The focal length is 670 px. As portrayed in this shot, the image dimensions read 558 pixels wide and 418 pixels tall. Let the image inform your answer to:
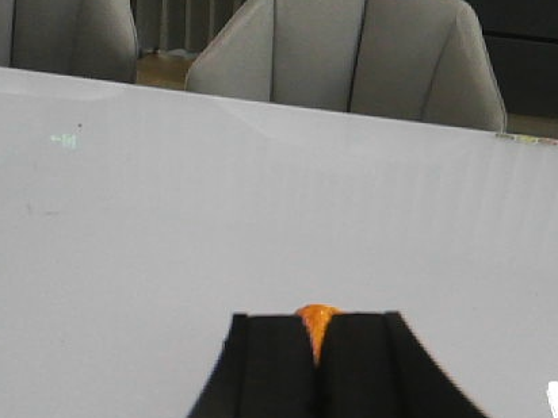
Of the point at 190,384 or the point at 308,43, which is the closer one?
the point at 190,384

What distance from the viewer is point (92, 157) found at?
68.3 cm

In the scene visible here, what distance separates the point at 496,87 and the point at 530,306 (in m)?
0.532

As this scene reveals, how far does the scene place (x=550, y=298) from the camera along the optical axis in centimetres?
51.7

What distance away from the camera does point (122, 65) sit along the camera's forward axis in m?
1.087

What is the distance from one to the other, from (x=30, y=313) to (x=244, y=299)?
0.140 meters

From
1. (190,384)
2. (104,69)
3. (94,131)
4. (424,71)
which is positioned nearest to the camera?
(190,384)

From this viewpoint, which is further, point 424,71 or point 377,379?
point 424,71

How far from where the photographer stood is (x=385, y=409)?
0.089 metres

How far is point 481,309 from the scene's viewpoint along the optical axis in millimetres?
494

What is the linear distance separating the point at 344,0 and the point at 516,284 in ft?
2.133

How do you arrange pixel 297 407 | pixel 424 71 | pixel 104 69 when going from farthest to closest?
pixel 104 69 → pixel 424 71 → pixel 297 407

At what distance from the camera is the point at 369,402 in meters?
0.090

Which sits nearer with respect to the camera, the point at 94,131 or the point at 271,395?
the point at 271,395

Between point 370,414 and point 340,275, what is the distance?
1.423 feet

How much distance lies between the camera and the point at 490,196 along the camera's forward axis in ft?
2.279

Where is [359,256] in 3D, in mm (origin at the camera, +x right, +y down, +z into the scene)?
(67, 39, 549)

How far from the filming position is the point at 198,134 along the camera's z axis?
777 millimetres

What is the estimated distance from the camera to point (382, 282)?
0.515m

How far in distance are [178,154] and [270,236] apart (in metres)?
0.196

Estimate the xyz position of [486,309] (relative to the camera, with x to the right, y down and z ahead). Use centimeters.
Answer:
(15.5, 7.4, 49.4)

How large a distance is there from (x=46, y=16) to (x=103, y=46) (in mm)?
146

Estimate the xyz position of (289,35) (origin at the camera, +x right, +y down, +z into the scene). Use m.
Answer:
(0.016, -0.273, 1.040)
